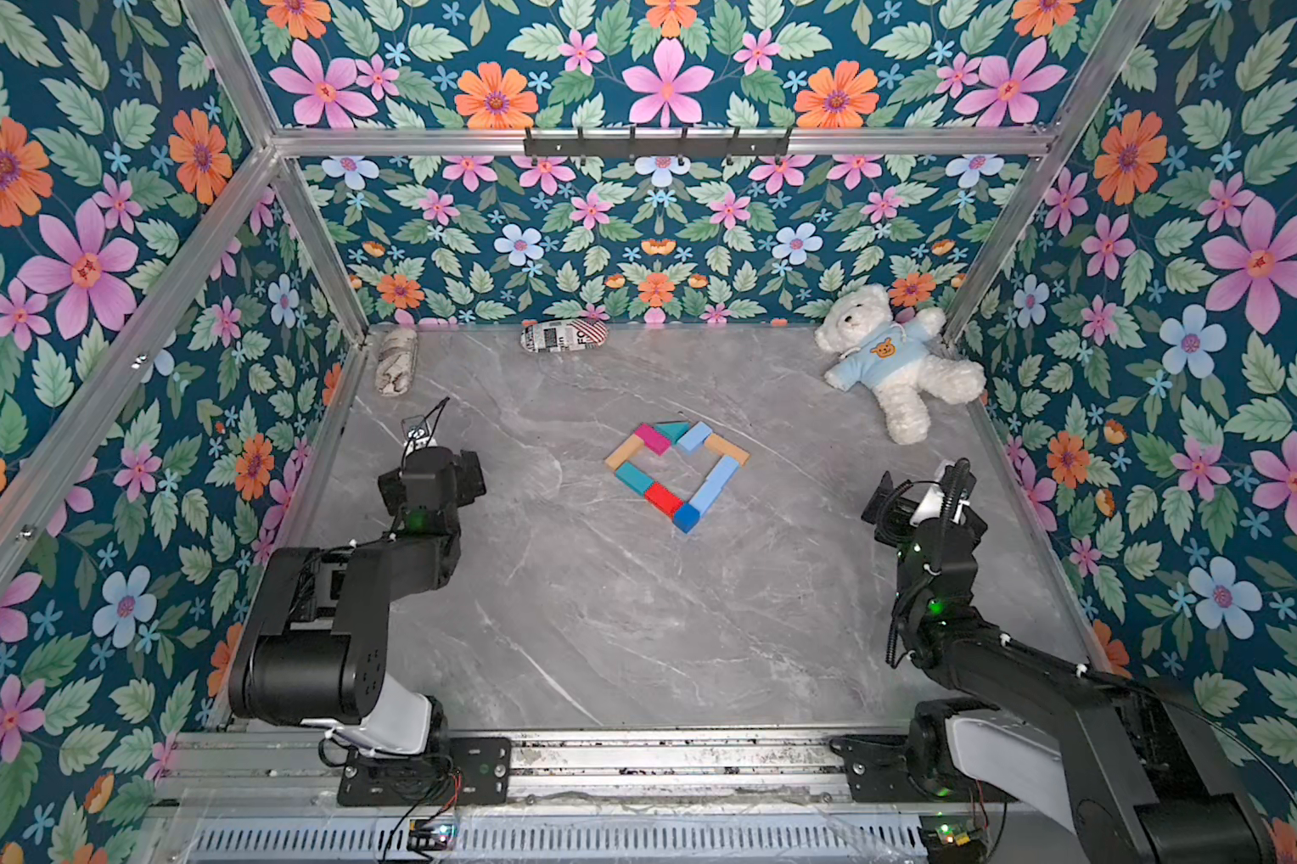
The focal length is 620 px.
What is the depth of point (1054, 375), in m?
0.98
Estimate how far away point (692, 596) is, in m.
0.89
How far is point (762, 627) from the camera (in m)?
0.86
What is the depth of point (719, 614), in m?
0.88
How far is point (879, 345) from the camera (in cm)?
108.1
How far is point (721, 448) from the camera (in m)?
1.04
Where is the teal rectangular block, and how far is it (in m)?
(630, 473), 1.017 m
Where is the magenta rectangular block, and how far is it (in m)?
(654, 440), 1.050 m
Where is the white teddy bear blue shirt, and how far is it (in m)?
(883, 350), 1.072 m
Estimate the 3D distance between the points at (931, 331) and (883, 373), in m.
0.11
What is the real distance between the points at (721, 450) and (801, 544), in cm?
19.5
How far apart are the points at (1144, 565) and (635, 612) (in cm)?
68.4
